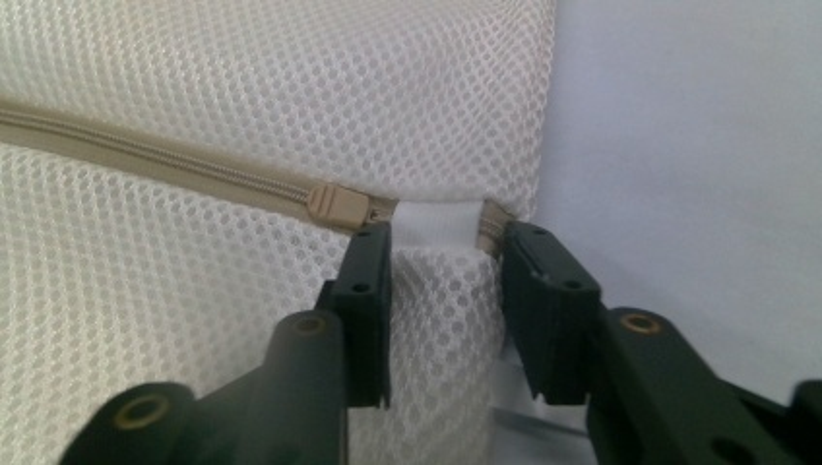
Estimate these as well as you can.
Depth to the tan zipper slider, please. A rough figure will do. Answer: 11 cm
